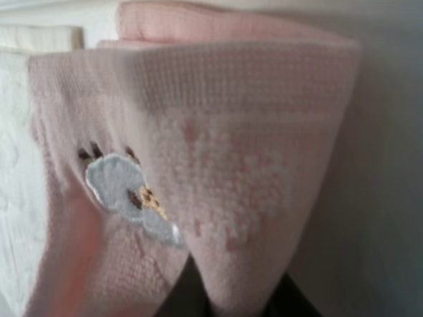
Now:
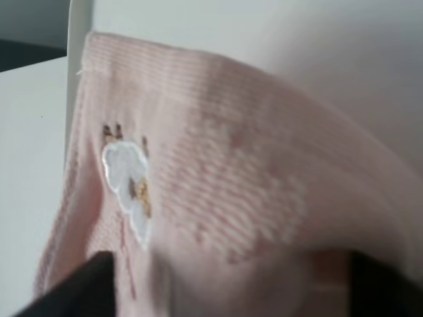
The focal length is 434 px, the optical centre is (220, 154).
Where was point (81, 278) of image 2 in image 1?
on the gripper
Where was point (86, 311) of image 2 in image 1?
on the gripper
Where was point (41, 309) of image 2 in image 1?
on the gripper
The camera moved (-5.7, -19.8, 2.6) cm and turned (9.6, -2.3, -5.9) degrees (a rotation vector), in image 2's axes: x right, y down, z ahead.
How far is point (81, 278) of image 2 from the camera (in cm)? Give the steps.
Same point in image 1: it moves with the camera, so can't triangulate
Depth ≈ 9.9 cm
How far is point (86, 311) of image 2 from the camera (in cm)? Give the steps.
Same point in image 1: it moves with the camera, so can't triangulate
Depth ≈ 9.6 cm
